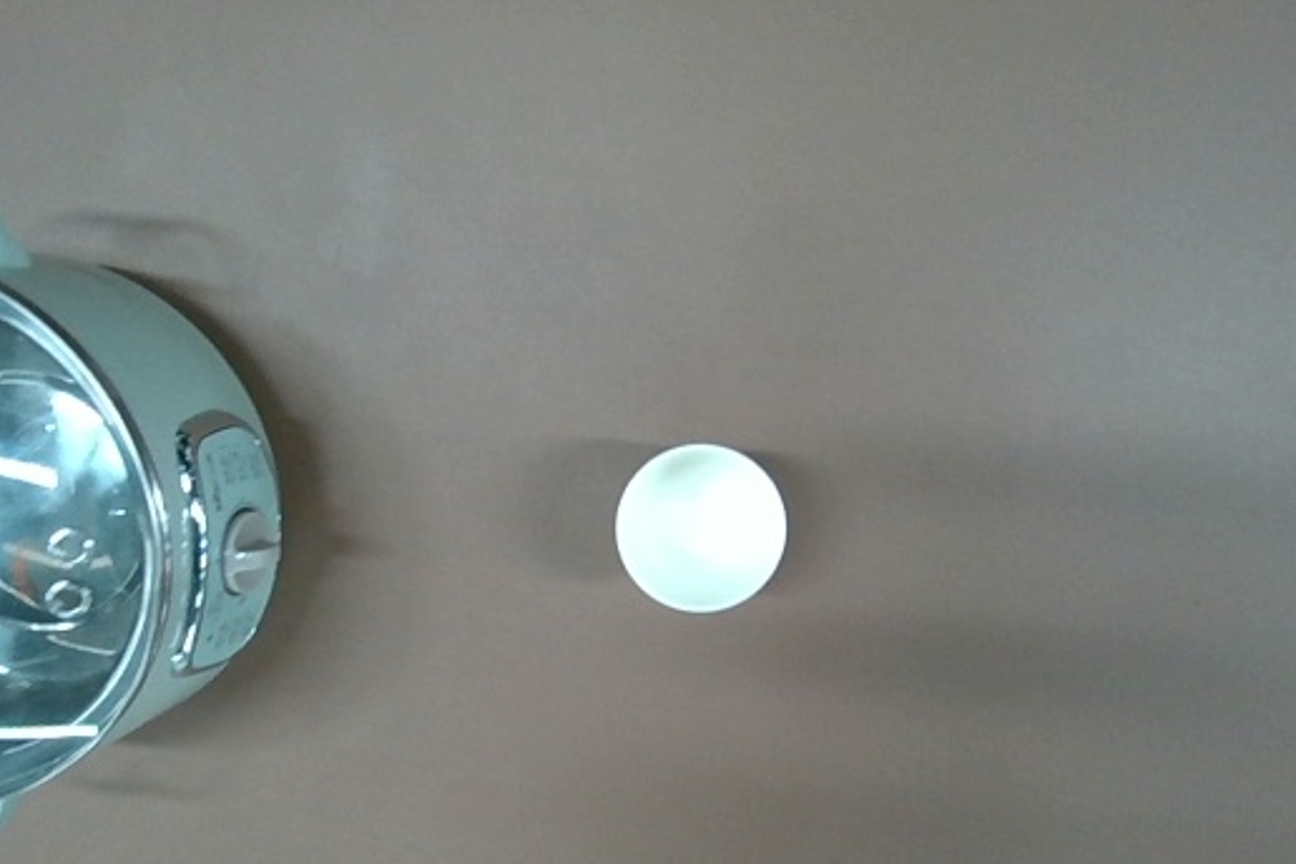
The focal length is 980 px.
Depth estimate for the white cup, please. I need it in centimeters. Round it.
The white cup has a depth from the camera of 46 cm.
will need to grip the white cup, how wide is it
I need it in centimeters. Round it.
In reality, the white cup is 8 cm wide.
